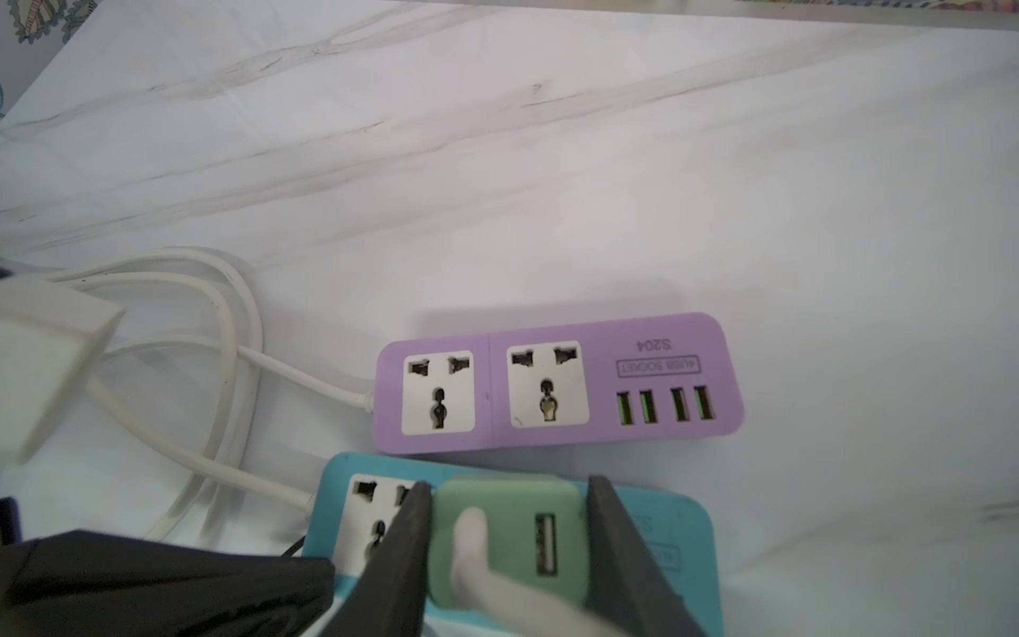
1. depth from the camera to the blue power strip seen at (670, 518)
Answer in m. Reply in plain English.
Relative to the camera, the blue power strip seen at (670, 518) sits at a depth of 0.131 m.
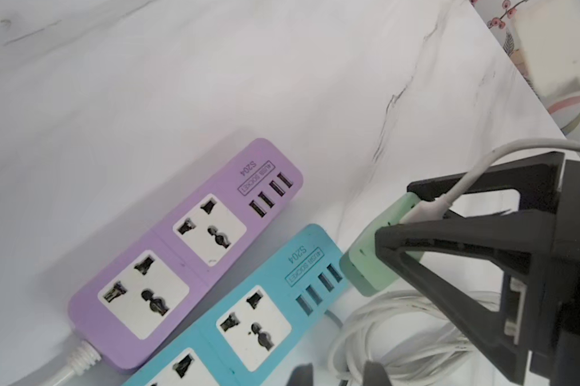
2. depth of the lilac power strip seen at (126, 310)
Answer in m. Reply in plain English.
Relative to the camera, the lilac power strip seen at (126, 310) sits at a depth of 0.200 m.
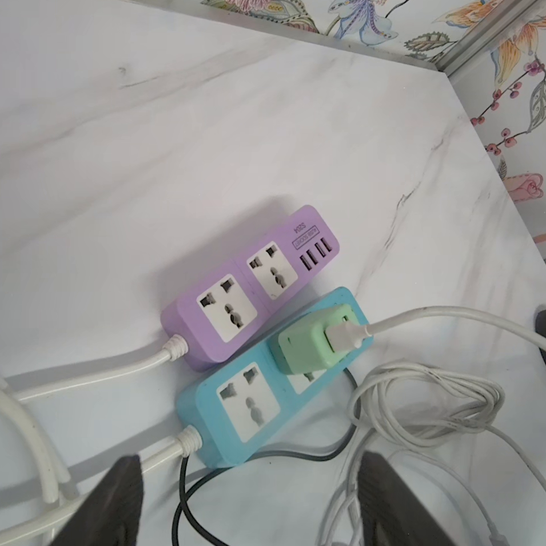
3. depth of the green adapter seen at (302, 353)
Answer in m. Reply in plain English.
Relative to the camera, the green adapter seen at (302, 353) sits at a depth of 0.234 m.
